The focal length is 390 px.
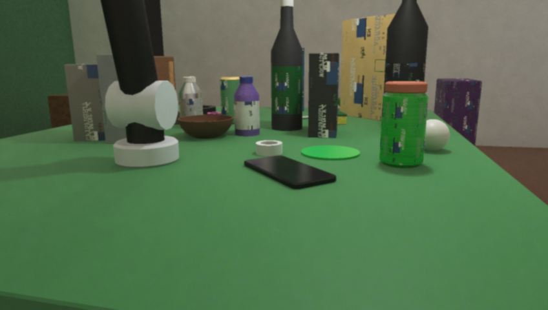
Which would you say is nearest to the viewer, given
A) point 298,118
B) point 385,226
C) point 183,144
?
point 385,226

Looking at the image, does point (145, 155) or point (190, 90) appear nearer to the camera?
point (145, 155)

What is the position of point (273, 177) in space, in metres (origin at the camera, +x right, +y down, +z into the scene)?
(0.000, 0.031, 0.535)

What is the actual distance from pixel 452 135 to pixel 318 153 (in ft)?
1.193

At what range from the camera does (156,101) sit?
1.926 feet

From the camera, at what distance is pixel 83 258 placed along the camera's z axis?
1.064 feet

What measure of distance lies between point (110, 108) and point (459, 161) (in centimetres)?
55.8

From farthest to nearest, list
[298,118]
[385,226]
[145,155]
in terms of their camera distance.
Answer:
[298,118], [145,155], [385,226]

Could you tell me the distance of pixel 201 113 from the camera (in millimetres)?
979

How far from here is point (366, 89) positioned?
1.111m

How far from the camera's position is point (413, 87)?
562 mm

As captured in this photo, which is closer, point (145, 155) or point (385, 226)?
point (385, 226)

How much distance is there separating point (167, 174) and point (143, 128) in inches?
3.61

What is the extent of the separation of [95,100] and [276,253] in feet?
2.100

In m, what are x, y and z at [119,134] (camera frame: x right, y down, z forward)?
(-0.314, -0.043, 0.796)

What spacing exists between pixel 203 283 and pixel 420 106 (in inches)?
16.57

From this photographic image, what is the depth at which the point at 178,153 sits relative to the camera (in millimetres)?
649

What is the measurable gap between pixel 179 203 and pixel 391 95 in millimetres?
342

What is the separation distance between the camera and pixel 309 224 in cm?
38.9

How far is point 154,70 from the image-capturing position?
602 millimetres

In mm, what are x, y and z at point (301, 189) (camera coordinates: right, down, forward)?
(35, 44, 497)

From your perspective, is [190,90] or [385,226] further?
[190,90]

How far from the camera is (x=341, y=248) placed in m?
0.337
